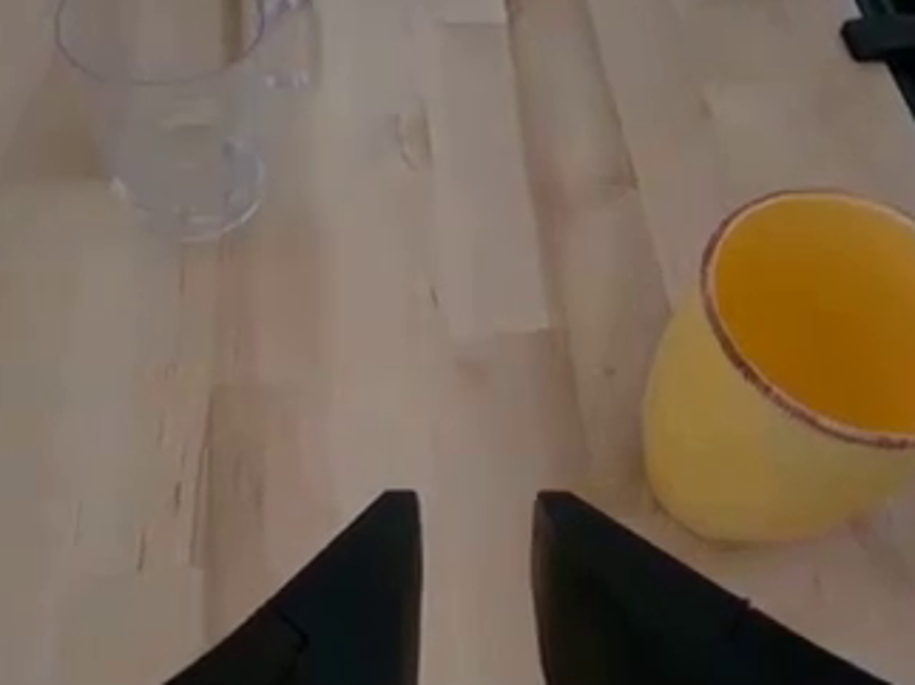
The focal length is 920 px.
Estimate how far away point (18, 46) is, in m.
0.439
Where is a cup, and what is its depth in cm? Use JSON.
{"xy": [839, 348], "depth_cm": 30.5}
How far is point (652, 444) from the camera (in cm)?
31.9
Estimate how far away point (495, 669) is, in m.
0.301
